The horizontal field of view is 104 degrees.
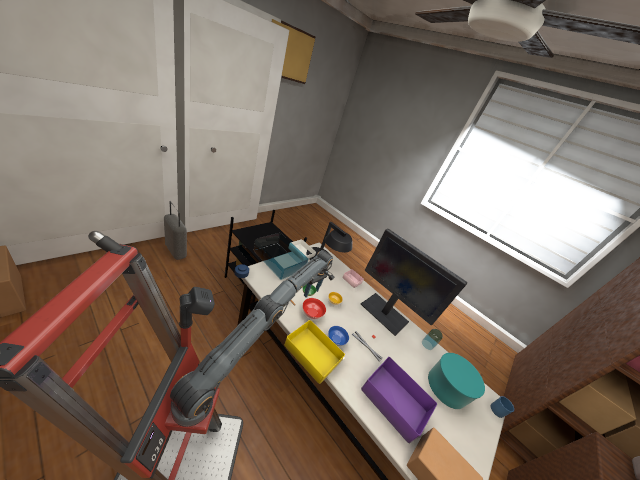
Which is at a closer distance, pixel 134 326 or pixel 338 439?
pixel 338 439

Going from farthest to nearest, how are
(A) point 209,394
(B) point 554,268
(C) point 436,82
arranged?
(C) point 436,82
(B) point 554,268
(A) point 209,394

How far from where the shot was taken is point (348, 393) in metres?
1.477

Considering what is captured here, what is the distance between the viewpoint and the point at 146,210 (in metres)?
2.788

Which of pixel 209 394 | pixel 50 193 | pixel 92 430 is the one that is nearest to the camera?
pixel 92 430

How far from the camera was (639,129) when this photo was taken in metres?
2.262

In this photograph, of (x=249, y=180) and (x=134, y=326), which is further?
(x=249, y=180)

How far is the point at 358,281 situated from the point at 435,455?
1.306 meters

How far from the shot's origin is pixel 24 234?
2.200 metres

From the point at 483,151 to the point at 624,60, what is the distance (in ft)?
3.919

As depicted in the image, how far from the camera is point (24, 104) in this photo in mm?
1794

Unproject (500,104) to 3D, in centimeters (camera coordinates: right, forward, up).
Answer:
(205.5, 288.0, 154.3)

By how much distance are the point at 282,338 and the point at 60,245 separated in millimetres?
2313

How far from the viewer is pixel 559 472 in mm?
1655

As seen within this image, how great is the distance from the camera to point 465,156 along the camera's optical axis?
10.598 ft

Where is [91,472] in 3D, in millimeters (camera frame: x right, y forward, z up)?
(-1311, 1451, -1334)

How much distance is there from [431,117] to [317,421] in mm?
3751

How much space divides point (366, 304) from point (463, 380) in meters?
0.805

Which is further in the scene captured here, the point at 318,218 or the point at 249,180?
the point at 318,218

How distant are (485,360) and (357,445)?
2.243 m

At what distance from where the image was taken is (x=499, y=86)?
9.317 feet

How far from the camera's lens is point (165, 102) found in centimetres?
234.6

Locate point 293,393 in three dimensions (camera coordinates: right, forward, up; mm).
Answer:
(-221, 2106, -1278)
